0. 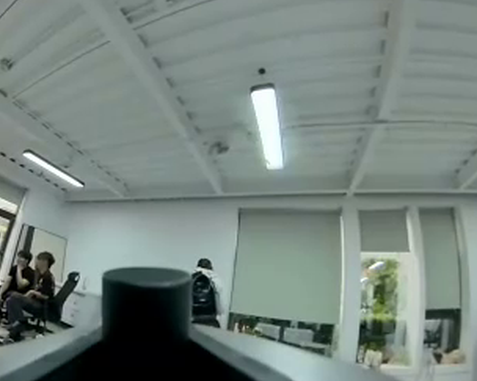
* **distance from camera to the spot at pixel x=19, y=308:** 1.91 m
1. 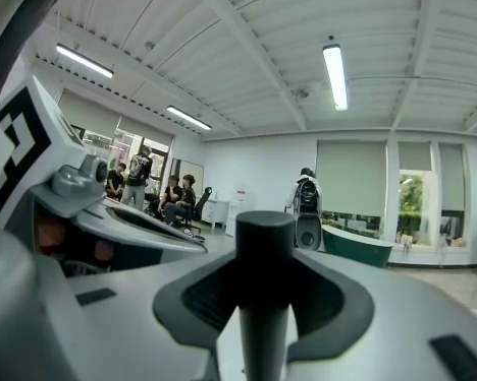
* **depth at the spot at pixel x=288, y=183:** 3.44 m
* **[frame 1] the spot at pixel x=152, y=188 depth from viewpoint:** 4.65 m
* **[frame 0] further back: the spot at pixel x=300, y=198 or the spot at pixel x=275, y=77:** the spot at pixel x=300, y=198
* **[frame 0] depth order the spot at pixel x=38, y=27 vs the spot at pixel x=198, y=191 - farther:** the spot at pixel x=198, y=191
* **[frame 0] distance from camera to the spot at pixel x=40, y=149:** 2.89 m
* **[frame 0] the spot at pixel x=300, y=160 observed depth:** 3.27 m
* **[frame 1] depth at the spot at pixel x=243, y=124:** 3.87 m
